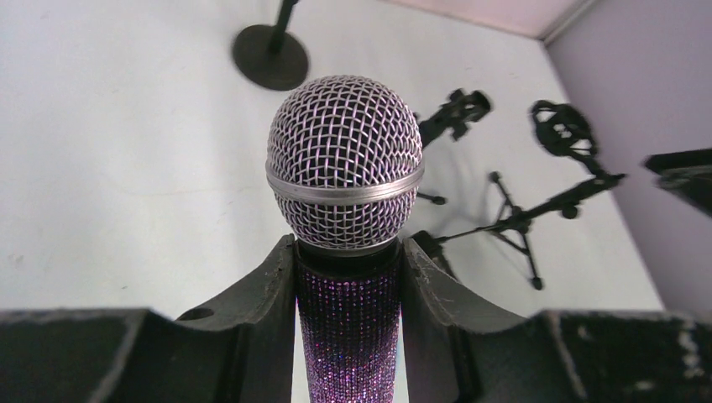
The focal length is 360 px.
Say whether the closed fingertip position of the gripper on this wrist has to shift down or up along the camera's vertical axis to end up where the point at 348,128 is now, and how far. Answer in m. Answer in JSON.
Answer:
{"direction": "up", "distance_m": 0.039}

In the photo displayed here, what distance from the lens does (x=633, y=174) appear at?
29.89 inches

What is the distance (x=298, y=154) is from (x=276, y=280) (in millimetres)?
35

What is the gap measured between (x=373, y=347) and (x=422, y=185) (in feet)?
1.41

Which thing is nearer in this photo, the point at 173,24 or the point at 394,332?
the point at 394,332

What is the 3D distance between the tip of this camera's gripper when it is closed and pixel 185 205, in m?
0.31

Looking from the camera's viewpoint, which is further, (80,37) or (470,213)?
(470,213)

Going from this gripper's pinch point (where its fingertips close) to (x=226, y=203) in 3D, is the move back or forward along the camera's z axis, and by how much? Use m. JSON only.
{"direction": "forward", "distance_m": 0.264}

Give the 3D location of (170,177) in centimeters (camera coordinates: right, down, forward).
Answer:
(-20.9, -2.7, 39.9)

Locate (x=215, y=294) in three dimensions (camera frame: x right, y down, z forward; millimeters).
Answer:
(-148, 96, 373)

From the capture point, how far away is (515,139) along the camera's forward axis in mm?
681

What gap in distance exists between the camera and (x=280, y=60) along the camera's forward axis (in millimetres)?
508

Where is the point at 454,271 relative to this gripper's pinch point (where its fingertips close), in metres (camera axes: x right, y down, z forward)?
(0.136, 0.079, 0.356)

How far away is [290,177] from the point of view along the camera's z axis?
3.89 inches

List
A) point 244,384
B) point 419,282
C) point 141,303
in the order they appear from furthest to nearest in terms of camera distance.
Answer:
point 141,303, point 419,282, point 244,384

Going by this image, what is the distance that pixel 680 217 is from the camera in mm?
691

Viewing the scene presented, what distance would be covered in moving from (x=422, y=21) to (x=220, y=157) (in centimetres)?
50.7

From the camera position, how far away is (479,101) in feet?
1.22

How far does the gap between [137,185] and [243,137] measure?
0.438ft

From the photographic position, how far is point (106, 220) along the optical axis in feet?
1.17

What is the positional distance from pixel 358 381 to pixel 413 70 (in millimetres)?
595

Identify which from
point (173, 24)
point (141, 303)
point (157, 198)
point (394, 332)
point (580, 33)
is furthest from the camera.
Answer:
point (580, 33)

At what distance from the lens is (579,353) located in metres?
0.03

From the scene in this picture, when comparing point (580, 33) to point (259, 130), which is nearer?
point (259, 130)

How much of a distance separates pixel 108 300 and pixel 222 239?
0.381ft

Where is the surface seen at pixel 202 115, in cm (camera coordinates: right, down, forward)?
(-19.2, -10.7, 44.4)

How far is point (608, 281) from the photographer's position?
2.070 ft
